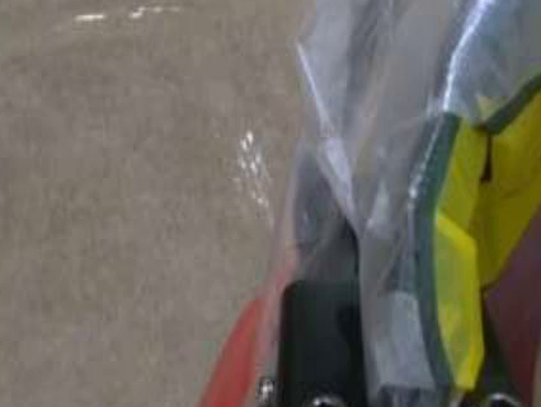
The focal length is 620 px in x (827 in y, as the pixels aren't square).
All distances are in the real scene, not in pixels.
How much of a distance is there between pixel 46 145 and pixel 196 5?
0.220 metres

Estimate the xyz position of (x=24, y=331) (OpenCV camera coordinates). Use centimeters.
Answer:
(-19.2, 7.6, 50.1)

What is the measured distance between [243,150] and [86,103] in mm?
153

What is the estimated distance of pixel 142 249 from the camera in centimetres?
56.1

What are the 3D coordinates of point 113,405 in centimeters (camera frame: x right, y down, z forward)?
(-12.1, 11.9, 49.0)

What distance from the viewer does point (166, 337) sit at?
52.6 cm

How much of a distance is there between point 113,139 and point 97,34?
103 millimetres

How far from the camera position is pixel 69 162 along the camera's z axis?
23.00 inches

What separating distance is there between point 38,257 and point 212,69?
0.795 ft

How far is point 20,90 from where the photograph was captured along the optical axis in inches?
23.90

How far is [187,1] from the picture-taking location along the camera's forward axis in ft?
2.358

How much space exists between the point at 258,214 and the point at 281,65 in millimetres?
162

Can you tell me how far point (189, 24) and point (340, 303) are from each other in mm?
615

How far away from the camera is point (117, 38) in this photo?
2.191 ft

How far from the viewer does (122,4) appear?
69.2 cm

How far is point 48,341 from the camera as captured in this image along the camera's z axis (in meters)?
0.502

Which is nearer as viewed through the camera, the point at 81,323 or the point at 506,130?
the point at 506,130

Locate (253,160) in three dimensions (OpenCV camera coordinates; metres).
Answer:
(-0.015, -0.031, 0.638)

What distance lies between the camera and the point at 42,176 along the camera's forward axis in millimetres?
571
